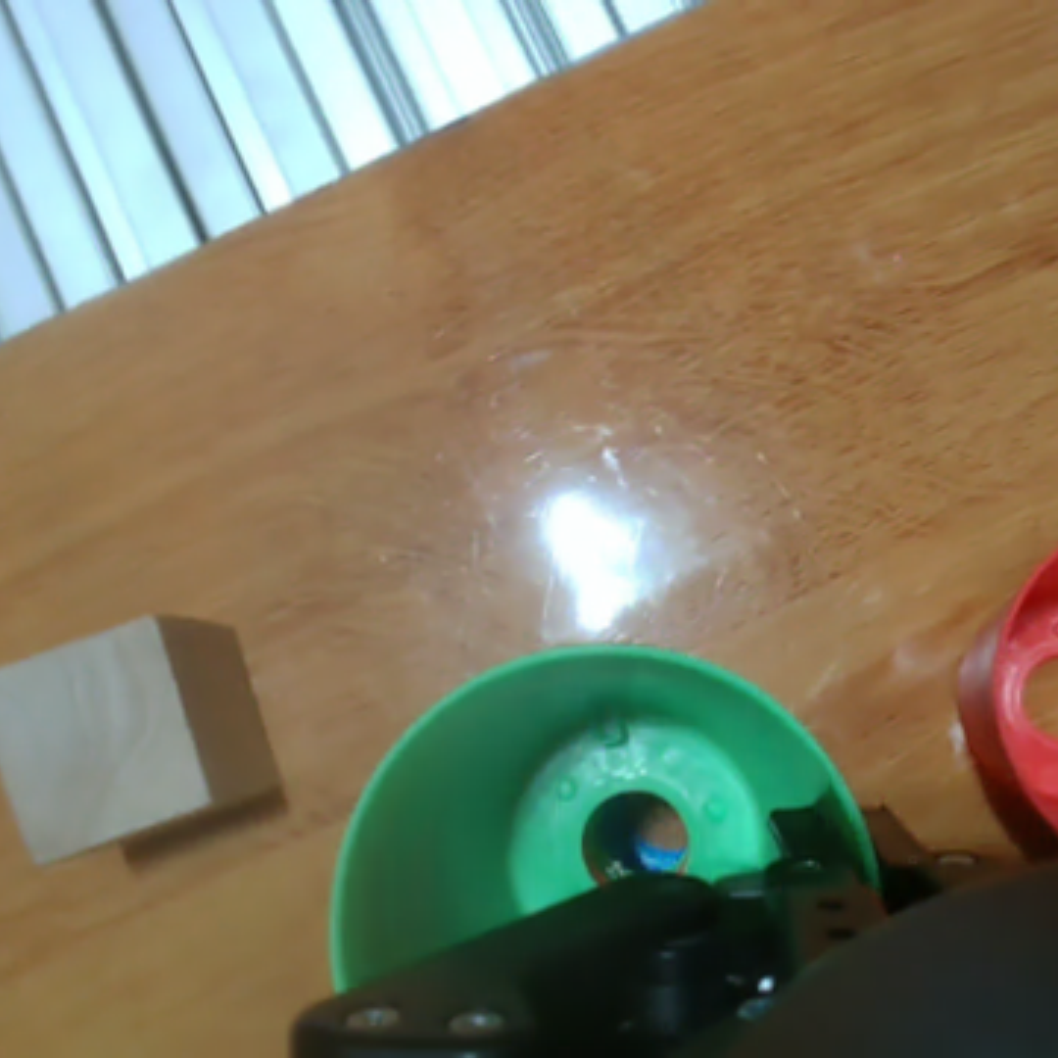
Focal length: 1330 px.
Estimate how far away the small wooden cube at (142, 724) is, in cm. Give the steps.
True size: about 6.4 cm
Endpoints: (1, 769), (251, 691)
Apparent size = sqrt((251 - 1)^2 + (769 - 691)^2) = 262 px
Distance from the camera = focal length * true size / apparent size = 1330 * 6.4 / 262 = 32.5 cm
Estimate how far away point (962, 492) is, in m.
0.362
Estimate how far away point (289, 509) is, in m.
0.375
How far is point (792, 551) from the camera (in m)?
0.364
